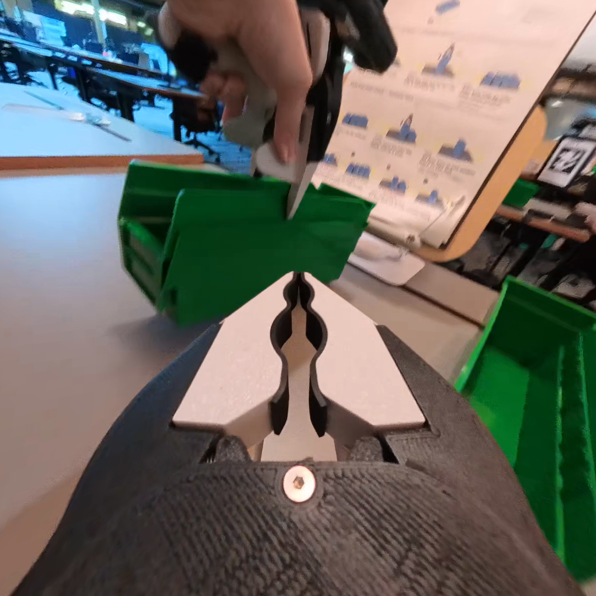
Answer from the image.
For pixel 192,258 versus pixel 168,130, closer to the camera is pixel 192,258.
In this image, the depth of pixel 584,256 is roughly 136.3 cm.
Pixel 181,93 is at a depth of 282.7 cm.
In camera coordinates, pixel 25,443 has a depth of 19.5 cm.
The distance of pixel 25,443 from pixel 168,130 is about 486.5 cm.
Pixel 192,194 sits 19.3 cm from the camera.
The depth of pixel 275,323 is 9.7 cm.
